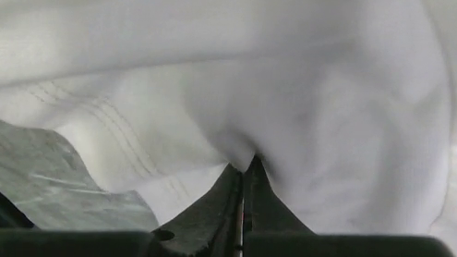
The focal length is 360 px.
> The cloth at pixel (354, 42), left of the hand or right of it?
right
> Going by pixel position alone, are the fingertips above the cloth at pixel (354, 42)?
no
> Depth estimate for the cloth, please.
10.6 centimeters
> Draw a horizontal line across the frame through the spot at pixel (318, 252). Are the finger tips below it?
no
